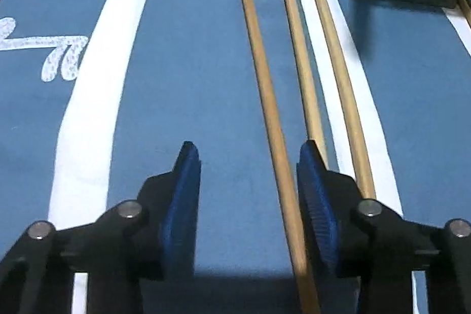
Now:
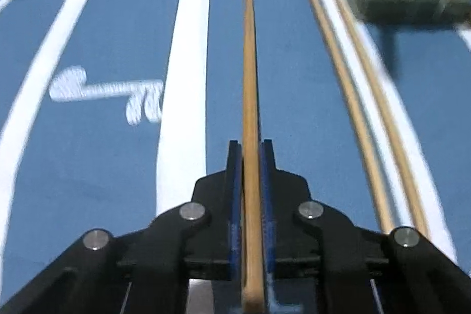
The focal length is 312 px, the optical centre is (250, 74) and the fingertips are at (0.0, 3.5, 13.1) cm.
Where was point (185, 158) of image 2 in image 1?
[92, 123]
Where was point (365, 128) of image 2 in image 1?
[319, 111]
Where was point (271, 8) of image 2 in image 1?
out of view
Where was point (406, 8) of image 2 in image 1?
out of view
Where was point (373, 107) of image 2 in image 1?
[333, 88]
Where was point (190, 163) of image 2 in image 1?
[97, 130]
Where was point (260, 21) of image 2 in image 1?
out of view
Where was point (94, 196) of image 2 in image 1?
out of view
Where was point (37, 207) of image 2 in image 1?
out of view
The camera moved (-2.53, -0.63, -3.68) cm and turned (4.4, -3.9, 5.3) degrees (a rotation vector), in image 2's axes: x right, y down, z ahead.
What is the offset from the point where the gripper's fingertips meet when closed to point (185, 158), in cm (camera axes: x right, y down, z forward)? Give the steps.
In image 1: (92, 123)
Lens distortion: too large to triangulate
Estimated depth ≈ 17.3 cm
Right of the camera ≈ -3.8 cm
Down from the camera ≈ 4.8 cm
Offset = (right, down, depth) − fingertips = (-3.8, 4.8, 17.3) − (0.0, 3.5, 13.1) = (-3.8, 1.3, 4.2) cm
Would the fingertips close on that exact spot? no
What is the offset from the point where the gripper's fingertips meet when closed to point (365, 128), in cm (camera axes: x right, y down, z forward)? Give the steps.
In image 1: (319, 111)
Lens distortion: too large to triangulate
Estimated depth ≈ 18.2 cm
Right of the camera ≈ 7.1 cm
Down from the camera ≈ 3.4 cm
Offset = (right, down, depth) − fingertips = (7.1, 3.4, 18.2) − (0.0, 3.5, 13.1) = (7.1, -0.1, 5.1) cm
Would the fingertips close on that exact spot? no
